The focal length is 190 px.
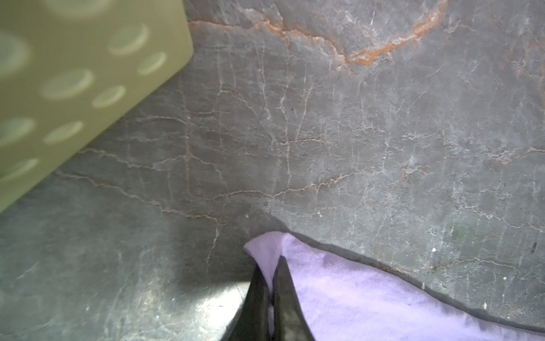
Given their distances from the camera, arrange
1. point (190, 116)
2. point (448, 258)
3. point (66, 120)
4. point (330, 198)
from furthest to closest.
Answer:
1. point (448, 258)
2. point (330, 198)
3. point (190, 116)
4. point (66, 120)

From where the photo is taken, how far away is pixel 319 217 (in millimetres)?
102

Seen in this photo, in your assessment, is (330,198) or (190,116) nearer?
(190,116)

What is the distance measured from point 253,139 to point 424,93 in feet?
0.34

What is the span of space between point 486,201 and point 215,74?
0.20 m

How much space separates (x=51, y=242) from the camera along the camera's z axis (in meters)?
0.07

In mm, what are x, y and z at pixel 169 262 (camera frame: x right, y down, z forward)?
(-46, 42, 85)

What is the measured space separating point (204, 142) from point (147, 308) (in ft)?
0.24

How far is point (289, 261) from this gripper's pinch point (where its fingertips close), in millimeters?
11

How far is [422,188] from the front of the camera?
0.12 m

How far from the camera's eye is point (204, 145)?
0.08m

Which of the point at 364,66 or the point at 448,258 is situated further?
the point at 448,258

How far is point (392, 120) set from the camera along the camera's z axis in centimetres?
10.8

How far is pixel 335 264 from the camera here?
4.16 inches

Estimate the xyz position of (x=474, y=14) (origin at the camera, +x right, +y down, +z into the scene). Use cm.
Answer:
(12.4, -8.4, 11.6)

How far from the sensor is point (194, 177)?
84mm

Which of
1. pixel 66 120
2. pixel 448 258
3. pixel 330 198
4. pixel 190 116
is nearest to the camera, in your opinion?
pixel 66 120

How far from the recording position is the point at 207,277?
0.09 m

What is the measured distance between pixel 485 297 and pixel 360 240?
130mm

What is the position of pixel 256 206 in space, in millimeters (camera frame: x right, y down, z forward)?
(-8, 20, 93)

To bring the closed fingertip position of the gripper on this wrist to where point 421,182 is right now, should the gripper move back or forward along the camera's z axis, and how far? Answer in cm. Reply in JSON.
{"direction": "forward", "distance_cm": 2.5}

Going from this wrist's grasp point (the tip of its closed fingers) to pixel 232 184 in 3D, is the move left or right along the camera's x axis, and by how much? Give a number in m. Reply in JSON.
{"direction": "left", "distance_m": 0.018}

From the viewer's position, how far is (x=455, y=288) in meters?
0.14

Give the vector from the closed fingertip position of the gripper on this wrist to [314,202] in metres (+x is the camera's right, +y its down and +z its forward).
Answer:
(0.023, -0.031, 0.007)

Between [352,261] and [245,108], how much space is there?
0.10 m

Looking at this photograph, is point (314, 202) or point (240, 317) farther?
point (314, 202)

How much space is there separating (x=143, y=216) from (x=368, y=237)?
0.12 metres
